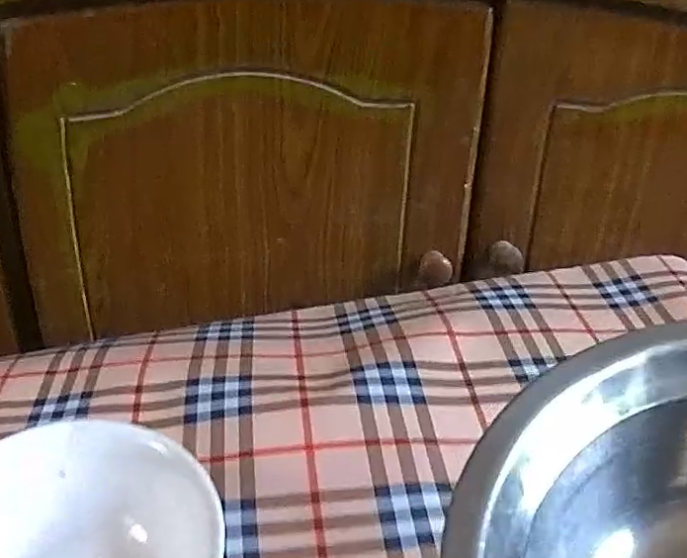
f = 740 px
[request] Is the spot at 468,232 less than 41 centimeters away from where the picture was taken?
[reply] No.
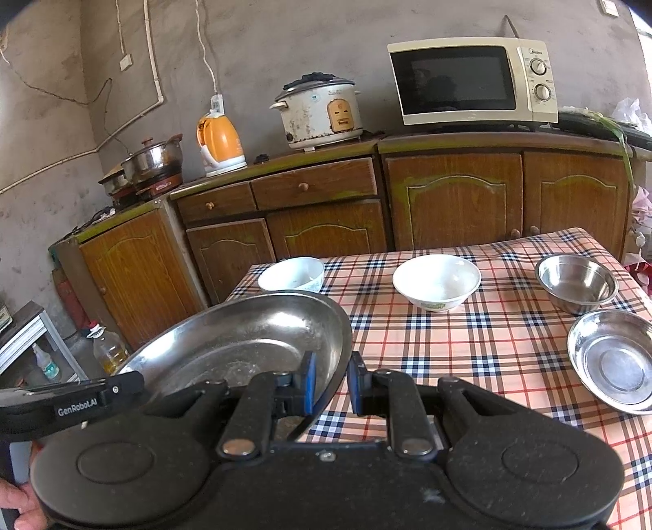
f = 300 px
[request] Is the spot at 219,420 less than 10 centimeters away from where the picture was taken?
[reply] Yes.
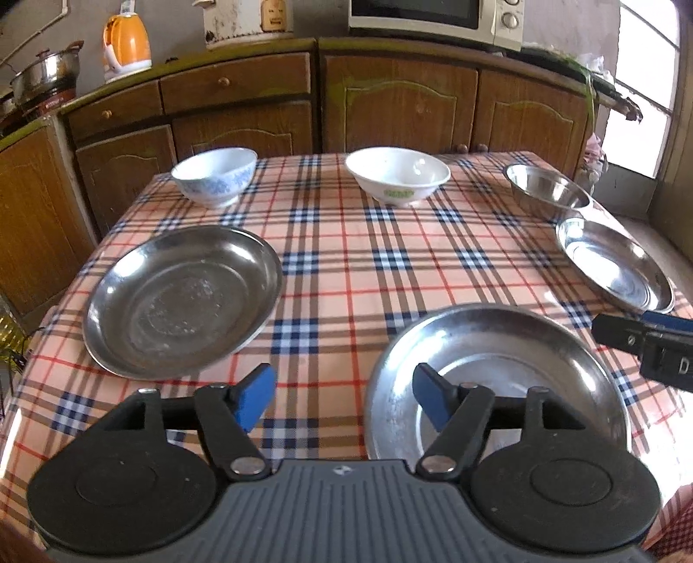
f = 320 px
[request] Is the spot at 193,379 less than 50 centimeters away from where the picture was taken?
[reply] Yes.
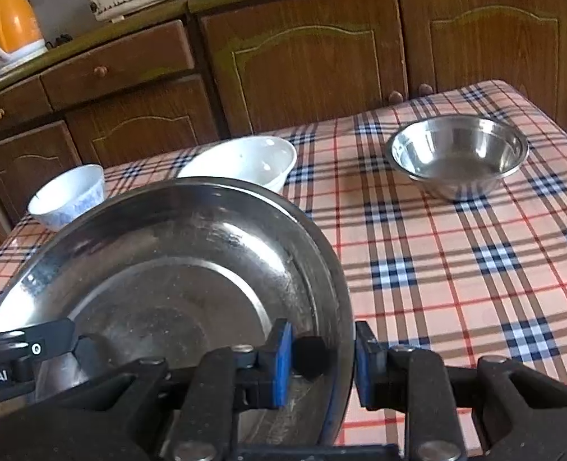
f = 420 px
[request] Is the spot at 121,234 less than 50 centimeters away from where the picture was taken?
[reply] Yes.
